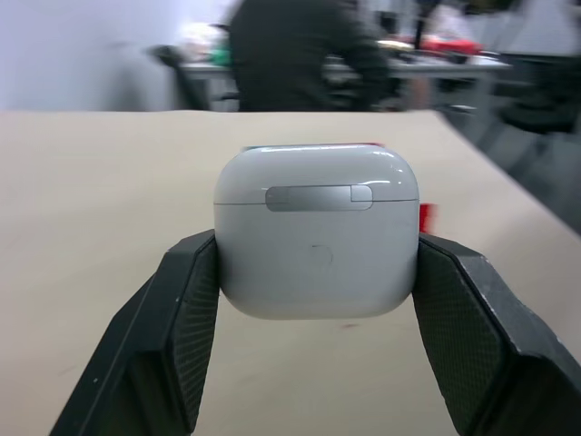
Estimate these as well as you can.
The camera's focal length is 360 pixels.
Query: How far from the camera would you say the surface at (436,272) is?
A: 10.7 inches B: 6.0 inches C: 1.8 inches D: 3.3 inches
Result: D
Query: Along the optical axis, what's the offset from the case near (316,232) to the surface at (362,40)?
A: 11.1 inches B: 16.5 inches C: 36.9 inches D: 24.7 inches
Result: C
Query: Of the two, the surface at (463,273) and the person near (300,46), which is closest to the camera?
A: the person near (300,46) B: the surface at (463,273)
Result: B
